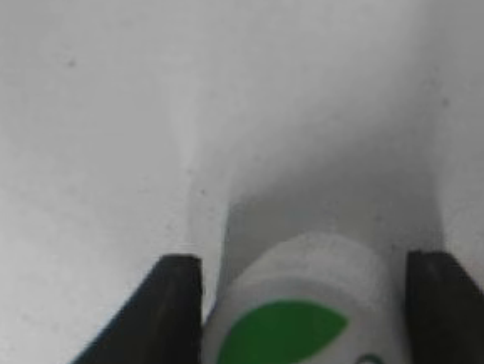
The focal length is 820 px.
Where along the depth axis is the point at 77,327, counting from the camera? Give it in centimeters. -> 14.8
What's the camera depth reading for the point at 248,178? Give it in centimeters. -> 12.9
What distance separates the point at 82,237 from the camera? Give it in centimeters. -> 14.0
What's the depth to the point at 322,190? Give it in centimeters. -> 12.7
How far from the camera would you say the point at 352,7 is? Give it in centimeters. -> 11.5
